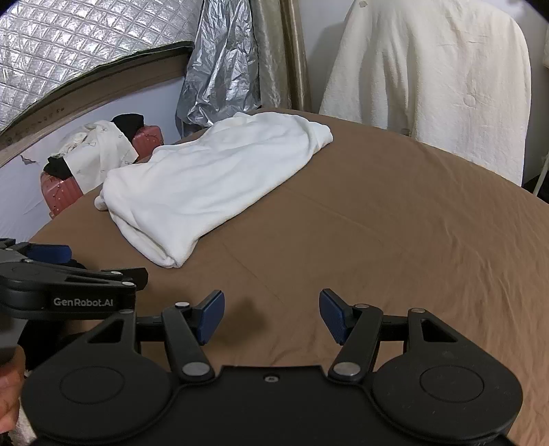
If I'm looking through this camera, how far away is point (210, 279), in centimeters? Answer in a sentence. The scene depth at point (210, 279) is 33.8cm.
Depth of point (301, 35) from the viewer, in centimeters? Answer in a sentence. The range from the camera to point (301, 35) is 107.4cm.
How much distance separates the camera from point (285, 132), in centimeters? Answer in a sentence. The range from the camera to point (285, 132) is 58.6cm.
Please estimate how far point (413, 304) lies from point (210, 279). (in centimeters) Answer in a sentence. The vector from point (413, 304) to point (210, 279) has a length of 27.2cm.
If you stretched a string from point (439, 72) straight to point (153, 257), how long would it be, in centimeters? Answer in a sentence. The distance from point (439, 72) to point (153, 257) is 94.9cm.
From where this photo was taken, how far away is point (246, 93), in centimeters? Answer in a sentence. The distance between the camera and point (246, 93) comes out to 113.8cm.
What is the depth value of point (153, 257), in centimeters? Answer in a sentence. Point (153, 257) lies at roughly 36.4cm from the camera.
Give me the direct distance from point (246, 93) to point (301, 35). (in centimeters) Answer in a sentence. The estimated distance from point (301, 35) to point (246, 93) is 48.6cm.
